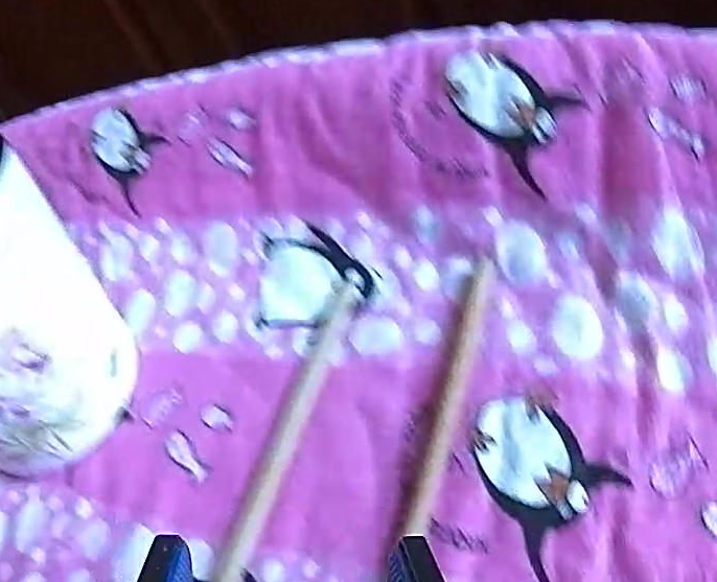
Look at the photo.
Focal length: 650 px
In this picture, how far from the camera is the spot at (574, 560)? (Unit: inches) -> Close to 6.7in.
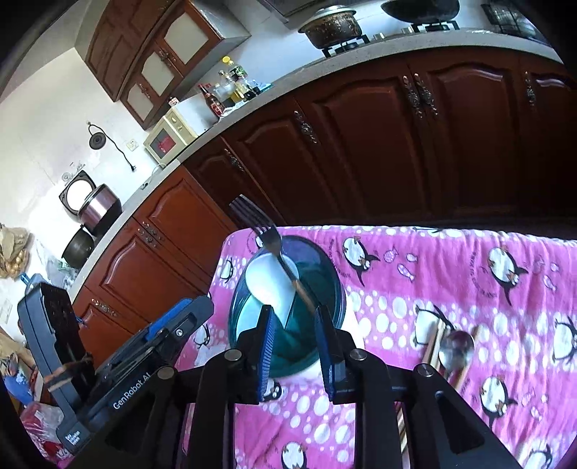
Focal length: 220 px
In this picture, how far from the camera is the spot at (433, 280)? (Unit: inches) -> Close to 8.5in.
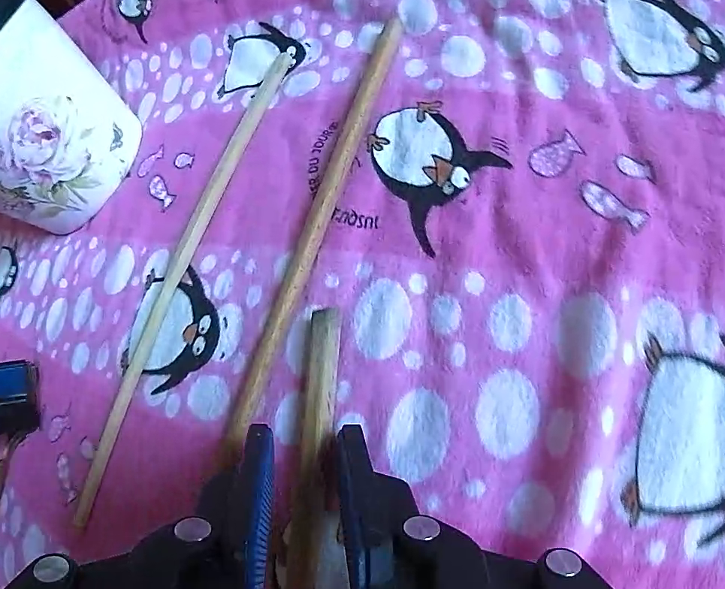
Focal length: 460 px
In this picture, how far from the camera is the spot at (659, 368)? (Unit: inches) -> Close to 4.0in.
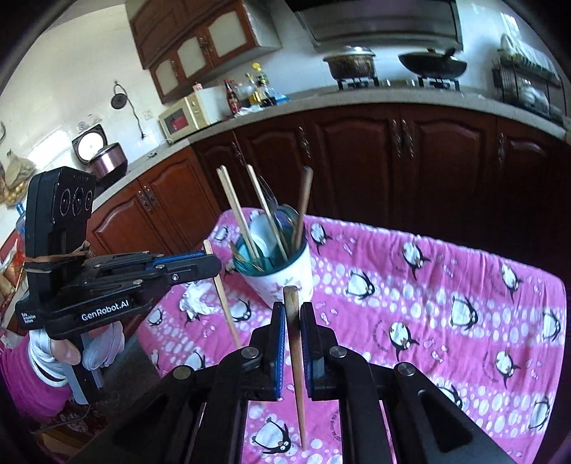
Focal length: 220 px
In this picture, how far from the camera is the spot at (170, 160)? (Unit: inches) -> Close to 43.3in.
